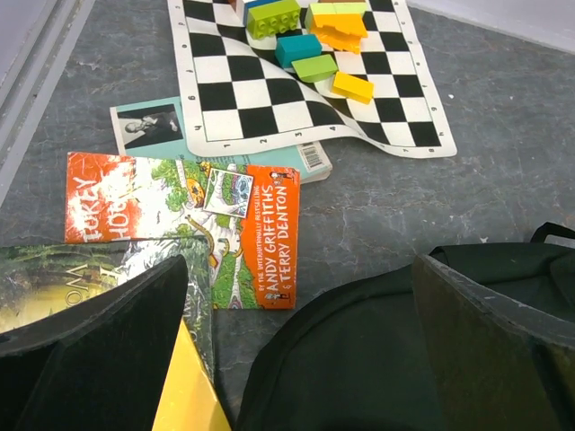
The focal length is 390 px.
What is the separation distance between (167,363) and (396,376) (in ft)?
0.72

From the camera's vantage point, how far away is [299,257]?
1.302 ft

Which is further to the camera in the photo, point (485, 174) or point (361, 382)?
point (485, 174)

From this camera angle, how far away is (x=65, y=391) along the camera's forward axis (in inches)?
2.97

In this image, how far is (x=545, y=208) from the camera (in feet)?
1.55

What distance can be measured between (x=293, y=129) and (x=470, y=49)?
1.101ft

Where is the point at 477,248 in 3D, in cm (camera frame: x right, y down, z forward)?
(17.8, 3.1, 35.4)

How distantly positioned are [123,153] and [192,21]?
0.20 m

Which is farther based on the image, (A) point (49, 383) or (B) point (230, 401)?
(B) point (230, 401)

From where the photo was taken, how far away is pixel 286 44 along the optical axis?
46.0cm

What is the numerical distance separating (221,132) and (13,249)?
0.20 meters

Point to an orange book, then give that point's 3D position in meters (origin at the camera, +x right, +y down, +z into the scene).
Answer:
(187, 229), at (-0.087, 0.012, 0.343)

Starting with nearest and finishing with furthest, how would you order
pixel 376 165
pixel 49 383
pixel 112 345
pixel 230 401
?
pixel 49 383 → pixel 112 345 → pixel 230 401 → pixel 376 165

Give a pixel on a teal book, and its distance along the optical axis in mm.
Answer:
(152,126), 393 mm

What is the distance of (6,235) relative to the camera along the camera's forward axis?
357 mm

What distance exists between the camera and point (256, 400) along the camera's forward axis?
0.855ft

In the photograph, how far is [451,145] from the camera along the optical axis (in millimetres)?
481

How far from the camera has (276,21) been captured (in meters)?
0.47

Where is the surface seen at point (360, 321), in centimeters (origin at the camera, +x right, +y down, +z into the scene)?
(5.6, 8.1, 29.4)

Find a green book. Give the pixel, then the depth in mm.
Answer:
(26, 287), 305 mm
